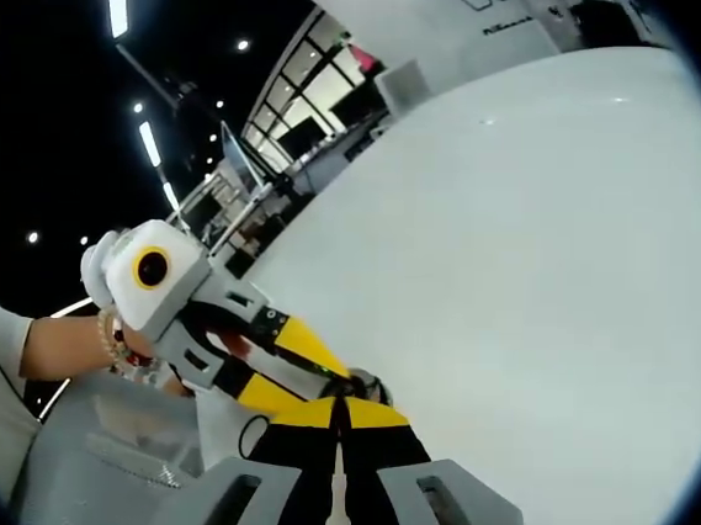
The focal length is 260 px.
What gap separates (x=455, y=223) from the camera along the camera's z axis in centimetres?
21.5

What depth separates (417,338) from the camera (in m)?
0.155

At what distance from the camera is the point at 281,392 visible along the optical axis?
0.125 meters

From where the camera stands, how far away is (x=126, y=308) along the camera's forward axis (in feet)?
0.384

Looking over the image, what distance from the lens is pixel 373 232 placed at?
1.011ft

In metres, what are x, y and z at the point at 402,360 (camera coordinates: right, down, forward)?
(0.032, 0.060, 0.149)

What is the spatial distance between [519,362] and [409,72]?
1.822m

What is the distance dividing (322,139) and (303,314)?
275.8 cm

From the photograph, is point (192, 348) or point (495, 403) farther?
point (192, 348)

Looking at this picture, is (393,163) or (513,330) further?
(393,163)

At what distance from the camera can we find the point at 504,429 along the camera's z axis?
0.266 ft

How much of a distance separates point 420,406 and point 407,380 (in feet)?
0.067

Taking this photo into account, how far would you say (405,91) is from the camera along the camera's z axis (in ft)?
4.528

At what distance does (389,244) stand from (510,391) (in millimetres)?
191

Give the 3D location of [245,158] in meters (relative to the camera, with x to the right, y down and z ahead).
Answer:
(-0.289, -0.293, 0.644)

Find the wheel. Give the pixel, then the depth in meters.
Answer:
(370, 387), 0.126 meters

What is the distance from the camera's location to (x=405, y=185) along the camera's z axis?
352 mm

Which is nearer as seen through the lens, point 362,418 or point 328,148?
point 362,418
